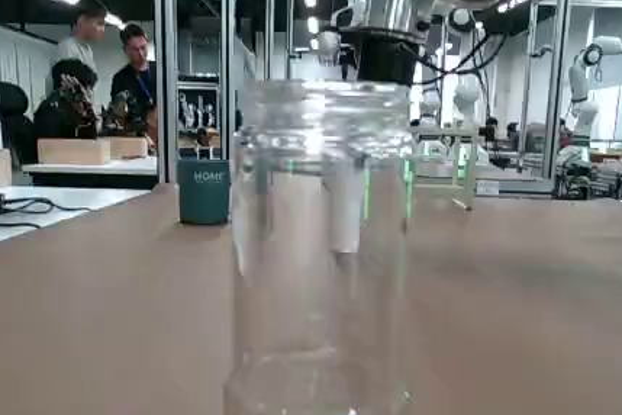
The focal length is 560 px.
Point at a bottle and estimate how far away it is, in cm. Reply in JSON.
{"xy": [315, 396], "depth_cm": 16.6}
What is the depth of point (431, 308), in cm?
49.0
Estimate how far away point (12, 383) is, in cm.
32.0
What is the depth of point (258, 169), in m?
0.156
